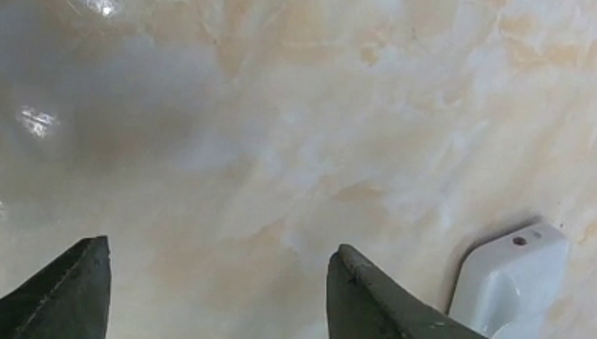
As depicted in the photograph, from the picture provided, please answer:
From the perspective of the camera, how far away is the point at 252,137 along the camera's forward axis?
178 millimetres

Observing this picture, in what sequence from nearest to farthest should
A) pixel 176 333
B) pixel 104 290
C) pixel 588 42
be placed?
pixel 104 290, pixel 176 333, pixel 588 42

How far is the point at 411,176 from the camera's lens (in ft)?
0.74

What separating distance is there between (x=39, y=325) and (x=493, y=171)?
19.2 cm

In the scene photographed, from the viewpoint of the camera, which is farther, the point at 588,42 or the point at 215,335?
the point at 588,42

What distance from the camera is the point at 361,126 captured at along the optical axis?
0.656ft

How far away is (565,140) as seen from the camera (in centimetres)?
26.9

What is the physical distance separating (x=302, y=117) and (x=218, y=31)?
0.04 meters

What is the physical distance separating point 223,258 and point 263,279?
0.066 feet

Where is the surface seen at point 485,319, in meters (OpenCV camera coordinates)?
(0.070, 0.057, 0.266)

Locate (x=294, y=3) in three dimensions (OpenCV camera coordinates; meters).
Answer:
(-0.001, -0.040, 0.164)

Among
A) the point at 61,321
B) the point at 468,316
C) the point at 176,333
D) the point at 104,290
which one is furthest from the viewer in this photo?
the point at 468,316

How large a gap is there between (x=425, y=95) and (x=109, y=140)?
100 millimetres

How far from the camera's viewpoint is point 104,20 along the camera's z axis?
0.453 feet

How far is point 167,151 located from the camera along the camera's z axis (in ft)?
0.54

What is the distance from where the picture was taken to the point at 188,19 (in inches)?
5.89

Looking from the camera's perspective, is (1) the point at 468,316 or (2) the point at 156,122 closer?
(2) the point at 156,122

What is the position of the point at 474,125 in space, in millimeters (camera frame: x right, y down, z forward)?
(57, -15, 231)

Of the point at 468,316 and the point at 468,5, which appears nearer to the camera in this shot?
the point at 468,5

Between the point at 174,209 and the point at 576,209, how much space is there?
19.7 centimetres

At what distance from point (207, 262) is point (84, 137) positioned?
0.06m

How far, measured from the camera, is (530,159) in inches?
10.29

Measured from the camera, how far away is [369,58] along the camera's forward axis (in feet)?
0.62
